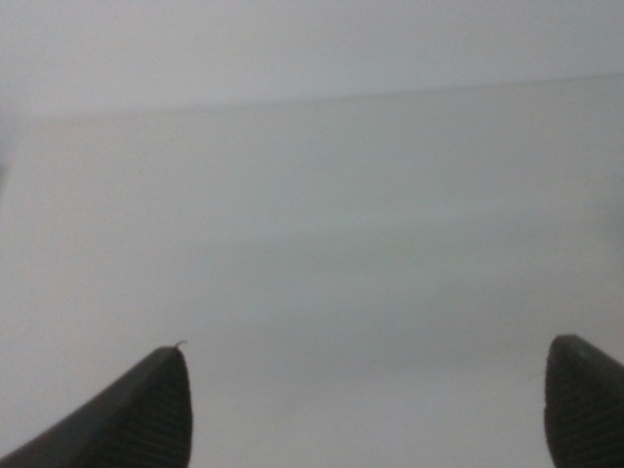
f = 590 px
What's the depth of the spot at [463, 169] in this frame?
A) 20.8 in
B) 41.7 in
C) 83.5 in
A) 20.8 in

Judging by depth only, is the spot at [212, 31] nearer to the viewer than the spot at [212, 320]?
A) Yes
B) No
B) No

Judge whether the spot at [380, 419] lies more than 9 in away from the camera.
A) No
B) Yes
B) Yes

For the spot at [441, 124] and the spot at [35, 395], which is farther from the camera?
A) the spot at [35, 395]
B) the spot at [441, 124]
B) the spot at [441, 124]

